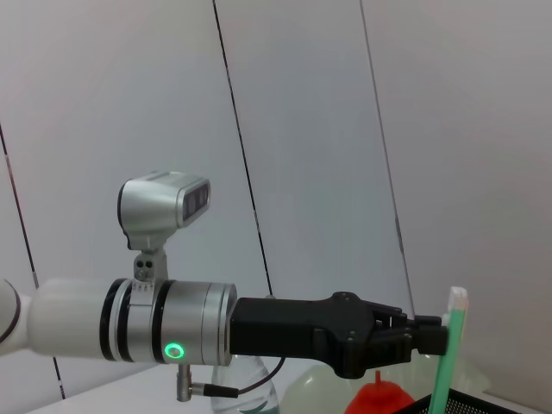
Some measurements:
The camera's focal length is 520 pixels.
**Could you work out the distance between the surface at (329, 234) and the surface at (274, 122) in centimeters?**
about 22cm

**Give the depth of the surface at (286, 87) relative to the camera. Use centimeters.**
about 82cm

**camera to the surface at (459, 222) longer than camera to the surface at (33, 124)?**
no

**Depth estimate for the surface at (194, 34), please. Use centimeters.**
about 95cm

